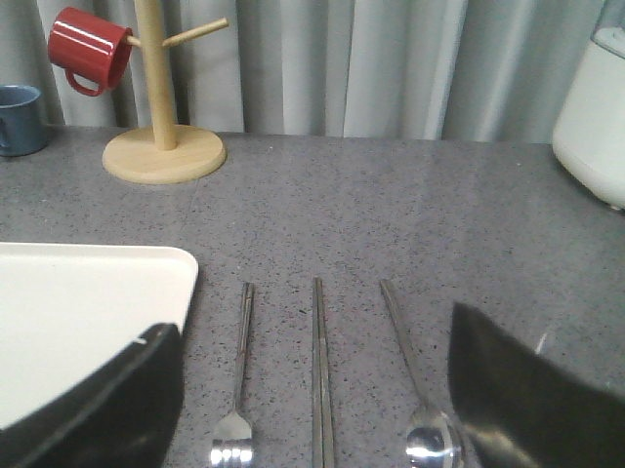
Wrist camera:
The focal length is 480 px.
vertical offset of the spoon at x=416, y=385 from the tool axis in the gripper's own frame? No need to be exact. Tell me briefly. It's 16 centimetres down.
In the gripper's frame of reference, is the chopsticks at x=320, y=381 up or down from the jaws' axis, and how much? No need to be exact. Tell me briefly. It's 16 centimetres down.
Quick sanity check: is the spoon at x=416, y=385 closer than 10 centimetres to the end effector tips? Nope
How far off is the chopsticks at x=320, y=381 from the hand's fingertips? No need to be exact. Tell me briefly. Close to 24 centimetres.
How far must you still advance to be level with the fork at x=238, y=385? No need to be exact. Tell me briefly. Something like 18 centimetres.
